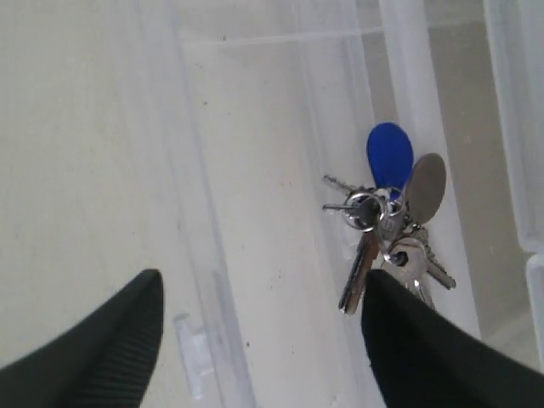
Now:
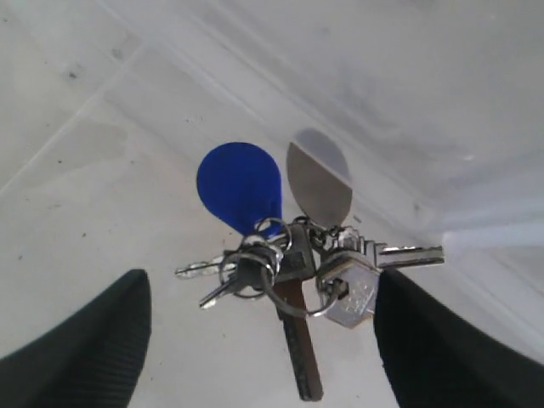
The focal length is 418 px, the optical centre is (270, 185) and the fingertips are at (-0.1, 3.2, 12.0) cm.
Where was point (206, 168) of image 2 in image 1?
[377, 134]
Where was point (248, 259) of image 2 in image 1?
[375, 201]
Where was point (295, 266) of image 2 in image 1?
[384, 228]
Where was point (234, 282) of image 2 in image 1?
[353, 208]
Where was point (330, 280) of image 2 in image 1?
[398, 251]
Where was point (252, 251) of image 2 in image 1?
[380, 198]
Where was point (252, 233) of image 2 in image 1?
[383, 188]
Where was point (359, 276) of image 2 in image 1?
[418, 260]
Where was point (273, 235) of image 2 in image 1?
[391, 200]
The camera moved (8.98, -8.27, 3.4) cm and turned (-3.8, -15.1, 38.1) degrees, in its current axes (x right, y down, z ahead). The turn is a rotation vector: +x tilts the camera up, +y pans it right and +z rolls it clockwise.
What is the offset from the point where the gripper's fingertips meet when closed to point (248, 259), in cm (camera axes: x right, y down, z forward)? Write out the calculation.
In image 1: (375, 201)
Lens distortion: small
Without the rotation = (375, 201) rotated by (3.8, 15.1, -38.1) degrees = (472, 61)
Shift in x = 472 - 248 = 224 px
Pixels from centre = 472 - 270 = 202 px
Depth = (focal length * move right - pixels from centre * move ahead) / shift = (418 * 8.98 - 202 * 3.4) / 224 = (3753.64 - 686.8) / 224 = 3066.84 / 224 = 13.7 cm
Right of the camera = (x - centre x) * depth / focal length = (248 - 270) * 13.7 / 418 = -0.7 cm
Down from the camera = (y - centre y) * depth / focal length = (259 - 185) * 13.7 / 418 = 2.4 cm
From the fingertips = (right, down, depth) - fingertips = (-0.7, 2.4, 13.7) - (-0.1, 3.2, 12.0) = (-0.6, -0.8, 1.7) cm
Between the fingers? no
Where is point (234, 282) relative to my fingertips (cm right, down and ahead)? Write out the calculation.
In image 1: (353, 208)
Lens distortion: small
Without the rotation = (353, 208) rotated by (3.8, 15.1, -38.1) degrees = (455, 84)
Shift in x = 455 - 234 = 221 px
Pixels from centre = 455 - 270 = 185 px
Depth = (focal length * move right - pixels from centre * move ahead) / shift = (418 * 8.98 - 185 * 3.4) / 221 = (3753.64 - 629) / 221 = 3124.64 / 221 = 14.1 cm
Right of the camera = (x - centre x) * depth / focal length = (234 - 270) * 14.1 / 418 = -1.2 cm
Down from the camera = (y - centre y) * depth / focal length = (282 - 185) * 14.1 / 418 = 3.3 cm
From the fingertips = (right, down, depth) - fingertips = (-1.2, 3.3, 14.1) - (-0.1, 3.2, 12.0) = (-1.1, 0.1, 2.1) cm
Between the fingers? no
